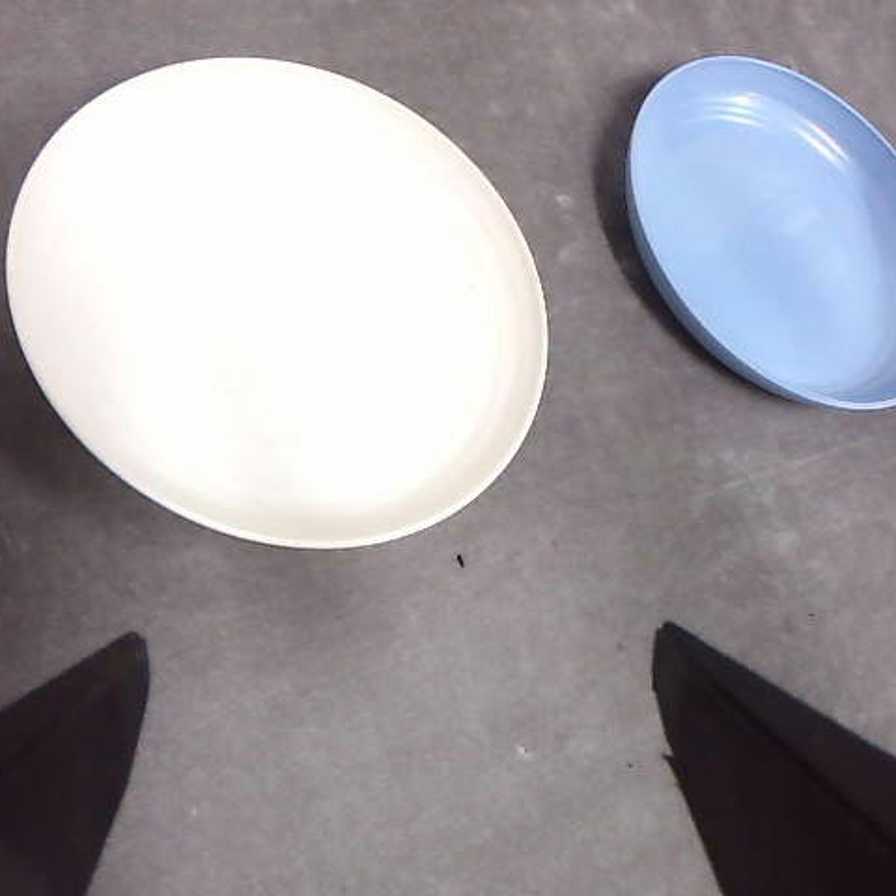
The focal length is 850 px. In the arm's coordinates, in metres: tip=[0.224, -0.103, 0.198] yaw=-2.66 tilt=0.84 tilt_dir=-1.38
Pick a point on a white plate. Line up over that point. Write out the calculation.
White plate: at (275, 299)
Spot straight below the gripper: (243, 759)
Gap right in the image ≈ -0.001 m
Gap up in the image ≈ 0.172 m
Image right, in the arm's axes = (cos(yaw), sin(yaw)) = (cos(-2.66), sin(-2.66)) = (-0.886, -0.463)
Image up, in the arm's axes = (-sin(yaw), cos(yaw)) = (0.463, -0.886)
Move = gap right × image right + gap up × image up = -0.001 × (-0.886, -0.463) + 0.172 × (0.463, -0.886) = (0.081, -0.152) m
Target = tip + move = (0.224, -0.103) + (0.081, -0.152) = (0.305, -0.255) m
Length of the move = √(0.081² + (-0.152)²) = 0.172 m
Lined up already (within 0.02 m)? 0.172 ≥ 0.02, so no
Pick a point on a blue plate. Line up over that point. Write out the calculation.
Blue plate: at (792, 228)
Spot straight below the gripper: (243, 759)
Gap right in the image ≈ 0.272 m
Gap up in the image ≈ 0.273 m
Image right, in the arm's axes = (cos(yaw), sin(yaw)) = (cos(-2.66), sin(-2.66)) = (-0.886, -0.463)
Image up, in the arm's axes = (-sin(yaw), cos(yaw)) = (0.463, -0.886)
Move = gap right × image right + gap up × image up = 0.272 × (-0.886, -0.463) + 0.273 × (0.463, -0.886) = (-0.115, -0.368) m
Target = tip + move = (0.224, -0.103) + (-0.115, -0.368) = (0.109, -0.471) m
Length of the move = √((-0.115)² + (-0.368)²) = 0.386 m
Lined up already (within 0.02 m)? 0.386 ≥ 0.02, so no
